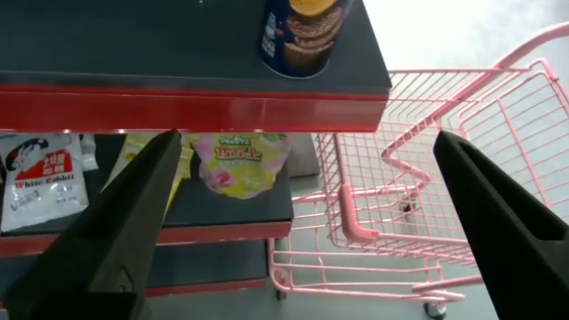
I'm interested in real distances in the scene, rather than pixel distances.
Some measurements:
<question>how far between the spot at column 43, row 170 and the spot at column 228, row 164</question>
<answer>316 mm.</answer>
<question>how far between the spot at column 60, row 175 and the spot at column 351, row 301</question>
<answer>880 mm.</answer>
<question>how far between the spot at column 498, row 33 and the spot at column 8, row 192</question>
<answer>2291 mm.</answer>
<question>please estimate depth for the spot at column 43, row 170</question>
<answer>578 mm.</answer>
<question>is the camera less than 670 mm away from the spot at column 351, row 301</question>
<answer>No.</answer>
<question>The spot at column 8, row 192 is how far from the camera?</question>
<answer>564 mm.</answer>
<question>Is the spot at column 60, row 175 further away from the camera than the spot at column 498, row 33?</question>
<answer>No.</answer>
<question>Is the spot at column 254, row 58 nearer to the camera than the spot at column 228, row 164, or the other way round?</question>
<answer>The spot at column 254, row 58.</answer>
